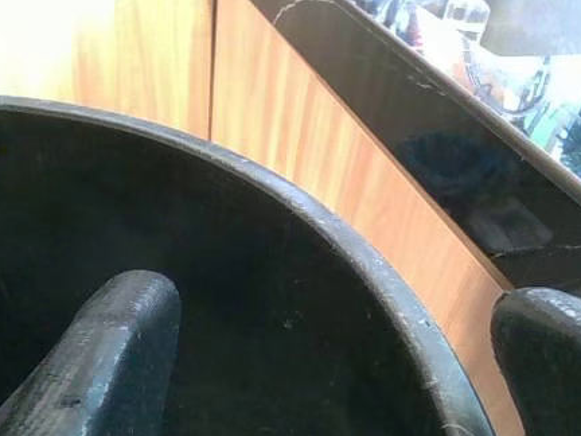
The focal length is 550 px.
Operator: Along the camera's depth axis, how much farther is the point at (x=303, y=226) than the bucket at (x=396, y=327), in centimeters?
Robot: 3.6
Operator: depth from camera for the point at (x=179, y=197)
Use centimeters.
Robot: 20.5
Operator: What's the range from the camera to the point at (x=474, y=281), in centimeters?
Robot: 49.0
